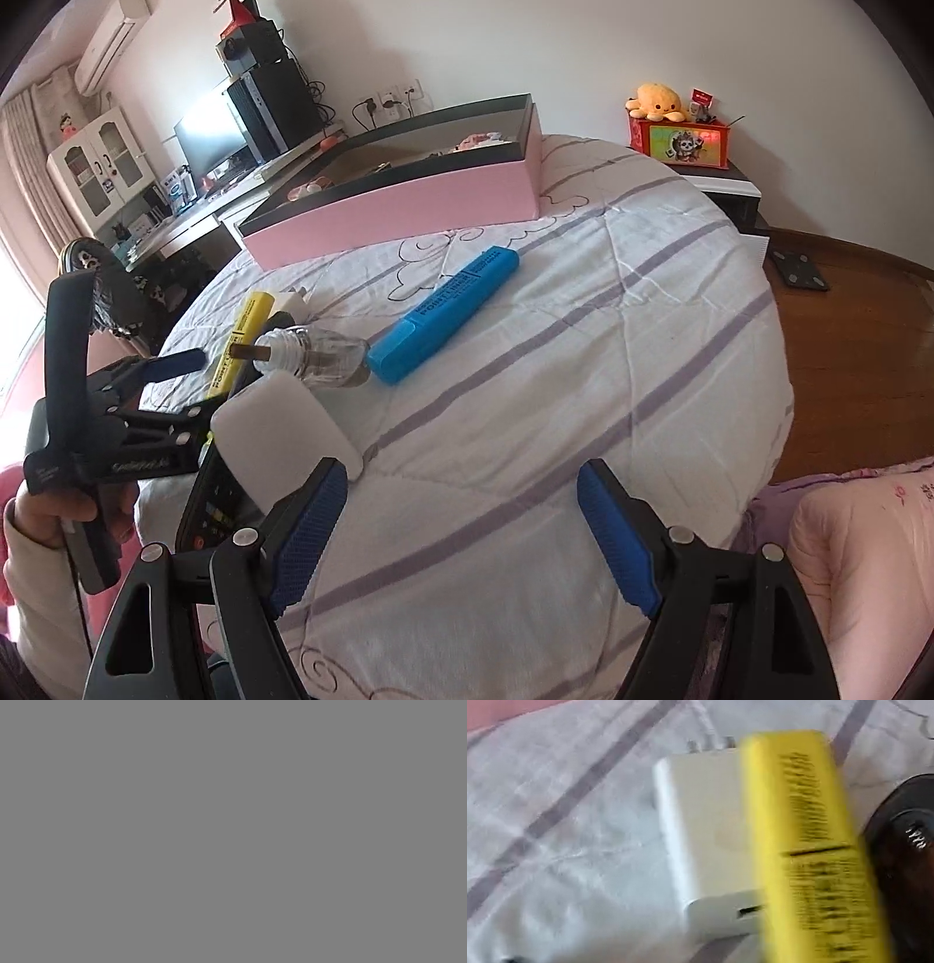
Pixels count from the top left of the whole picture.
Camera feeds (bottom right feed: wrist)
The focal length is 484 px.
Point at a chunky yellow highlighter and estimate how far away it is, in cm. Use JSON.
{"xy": [829, 941], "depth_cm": 9.4}
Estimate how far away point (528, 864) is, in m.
0.140
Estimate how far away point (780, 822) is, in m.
0.105
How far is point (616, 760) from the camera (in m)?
0.167
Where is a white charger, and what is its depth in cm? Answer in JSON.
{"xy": [707, 856], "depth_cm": 11.7}
